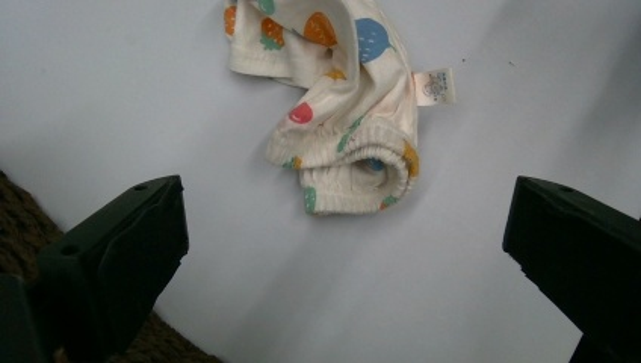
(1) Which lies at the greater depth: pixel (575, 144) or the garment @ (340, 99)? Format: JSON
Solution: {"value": "pixel (575, 144)"}
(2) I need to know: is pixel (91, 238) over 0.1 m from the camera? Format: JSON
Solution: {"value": false}
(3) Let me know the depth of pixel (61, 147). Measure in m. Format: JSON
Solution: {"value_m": 0.212}
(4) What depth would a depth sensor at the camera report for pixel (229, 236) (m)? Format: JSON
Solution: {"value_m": 0.202}
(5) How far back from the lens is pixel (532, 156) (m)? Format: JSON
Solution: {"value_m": 0.218}
